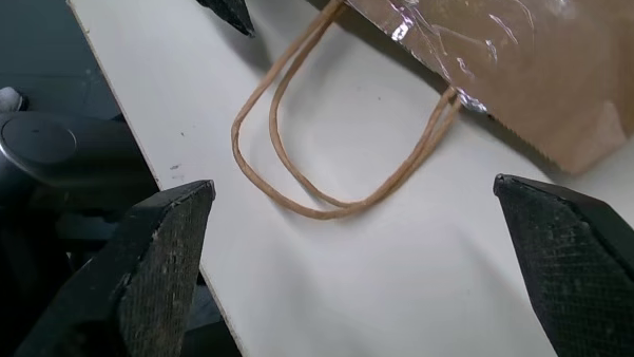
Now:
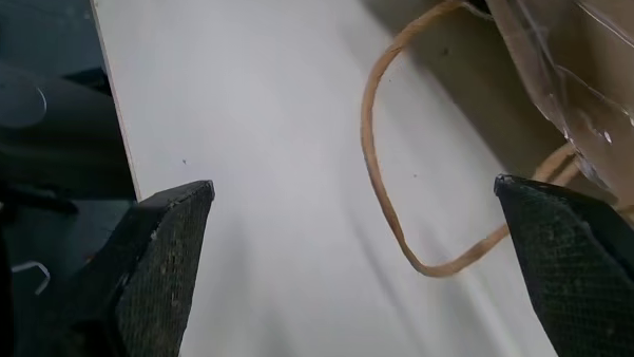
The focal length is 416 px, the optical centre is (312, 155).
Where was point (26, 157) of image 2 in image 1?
[69, 187]
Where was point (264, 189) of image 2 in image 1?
[247, 140]
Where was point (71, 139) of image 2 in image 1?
[103, 165]
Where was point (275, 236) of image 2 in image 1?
[264, 173]
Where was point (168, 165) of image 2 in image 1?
[168, 141]
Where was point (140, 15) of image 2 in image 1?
[123, 31]
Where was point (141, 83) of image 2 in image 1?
[135, 84]
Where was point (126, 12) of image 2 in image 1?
[111, 32]
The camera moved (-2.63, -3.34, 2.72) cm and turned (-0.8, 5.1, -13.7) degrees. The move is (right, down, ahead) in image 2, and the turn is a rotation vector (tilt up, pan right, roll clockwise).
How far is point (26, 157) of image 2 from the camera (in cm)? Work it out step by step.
In image 1: (69, 187)
Lens distortion: small
Corrected for the turn = (69, 187) rotated by (0.8, -5.1, 13.7) degrees = (17, 116)
Shift in y = 116 − 157 = -41 px
Pixels from centre = 116 − 155 = -39 px
Depth = (focal length × move down − pixels from centre × move ahead) ÷ shift = (416 × (-3.34) − (-39) × 2.72) ÷ (-41) = (-1389.44 − (-106.08)) ÷ (-41) = -1283.36 ÷ (-41) = 31.3 cm
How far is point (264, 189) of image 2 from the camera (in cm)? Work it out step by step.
In image 1: (247, 140)
Lens distortion: small
Corrected for the turn = (247, 140) rotated by (0.8, -5.1, 13.7) degrees = (215, 114)
Shift in y = 114 − 189 = -75 px
Pixels from centre = 114 − 155 = -41 px
Depth = (focal length × move down − pixels from centre × move ahead) ÷ shift = (416 × (-3.34) − (-41) × 2.72) ÷ (-75) = (-1389.44 − (-111.52)) ÷ (-75) = -1277.92 ÷ (-75) = 17.0 cm
